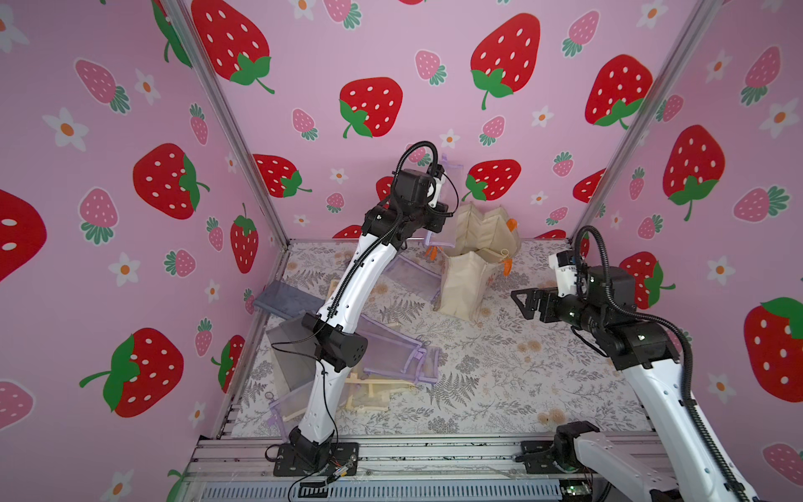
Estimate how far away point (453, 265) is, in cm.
87.5
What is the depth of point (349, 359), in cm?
56.4
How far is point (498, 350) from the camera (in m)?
0.942
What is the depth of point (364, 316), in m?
0.996
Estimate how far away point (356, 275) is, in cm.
54.5
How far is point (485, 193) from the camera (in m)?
1.117
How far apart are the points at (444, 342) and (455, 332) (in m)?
0.051
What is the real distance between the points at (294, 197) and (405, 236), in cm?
70.2
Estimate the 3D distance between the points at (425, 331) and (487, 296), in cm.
26.2
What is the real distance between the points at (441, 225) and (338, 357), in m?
0.363
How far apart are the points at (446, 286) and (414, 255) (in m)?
0.273
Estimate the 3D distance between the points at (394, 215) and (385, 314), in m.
0.523
